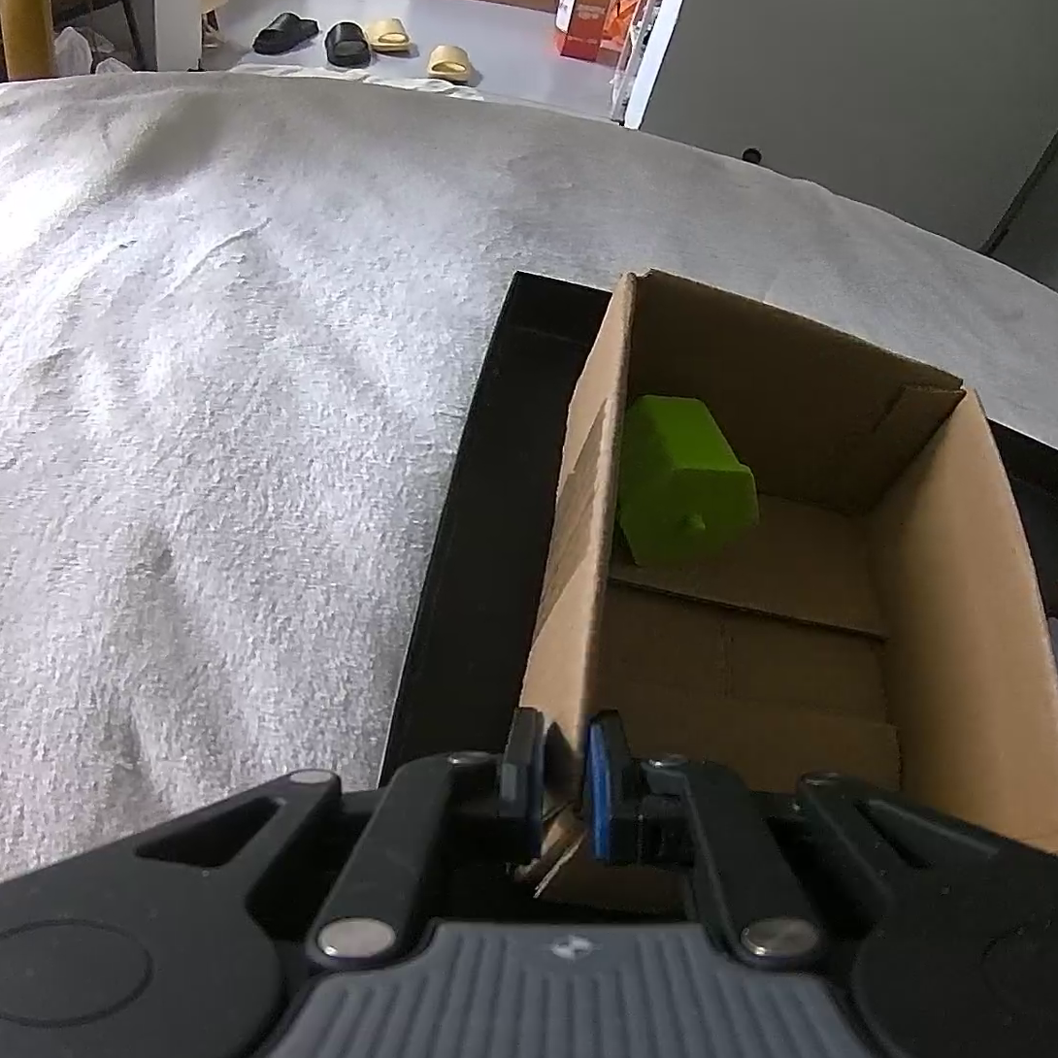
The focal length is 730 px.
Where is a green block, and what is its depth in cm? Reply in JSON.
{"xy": [683, 490], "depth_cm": 25.9}
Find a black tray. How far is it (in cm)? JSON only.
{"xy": [462, 675], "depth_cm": 24.7}
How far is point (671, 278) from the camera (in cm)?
24.7
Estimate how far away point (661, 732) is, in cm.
24.5
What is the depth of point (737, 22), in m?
1.122
